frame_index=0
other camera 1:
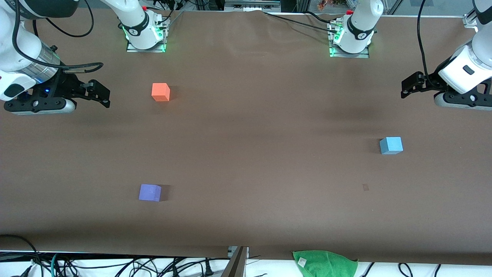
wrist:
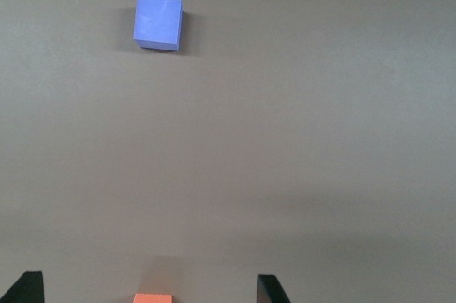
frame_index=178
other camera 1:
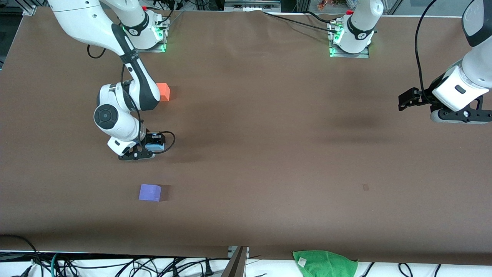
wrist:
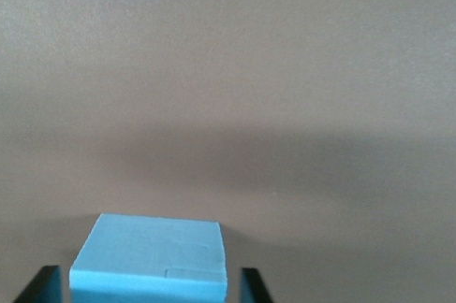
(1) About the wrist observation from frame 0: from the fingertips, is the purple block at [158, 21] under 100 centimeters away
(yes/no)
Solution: yes
